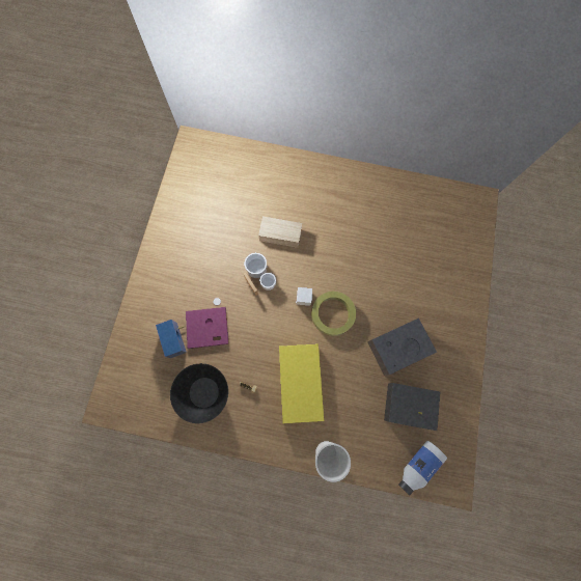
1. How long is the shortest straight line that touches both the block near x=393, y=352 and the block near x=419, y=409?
approx. 2 centimeters
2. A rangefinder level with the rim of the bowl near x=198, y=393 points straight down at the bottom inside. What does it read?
approx. 5 centimeters
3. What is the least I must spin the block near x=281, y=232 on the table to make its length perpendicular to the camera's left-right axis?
approx. 85 deg
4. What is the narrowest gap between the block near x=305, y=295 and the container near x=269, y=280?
approx. 6 centimeters
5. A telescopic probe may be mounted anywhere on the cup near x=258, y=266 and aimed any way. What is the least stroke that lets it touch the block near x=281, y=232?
approx. 5 centimeters
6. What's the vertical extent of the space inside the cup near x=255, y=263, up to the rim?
approx. 4 centimeters
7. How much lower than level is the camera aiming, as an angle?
approx. 76 deg
